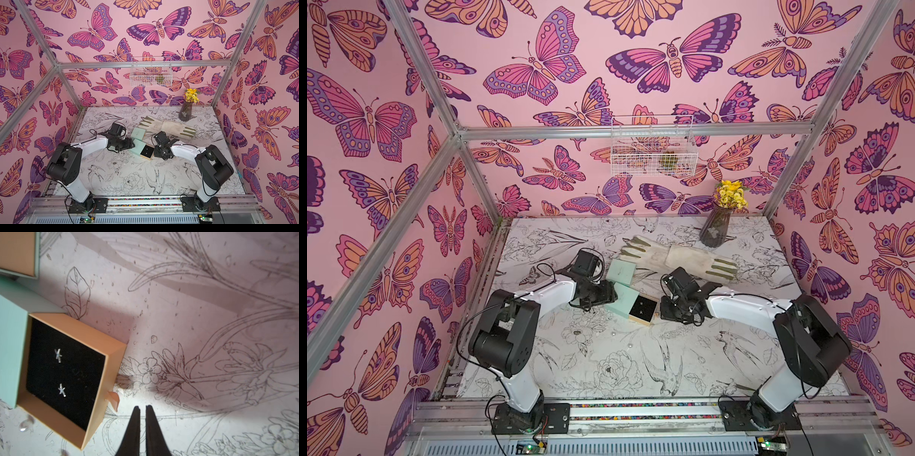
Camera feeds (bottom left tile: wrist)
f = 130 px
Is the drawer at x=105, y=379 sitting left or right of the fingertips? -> Left
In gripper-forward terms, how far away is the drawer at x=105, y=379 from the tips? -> 0.8 centimetres
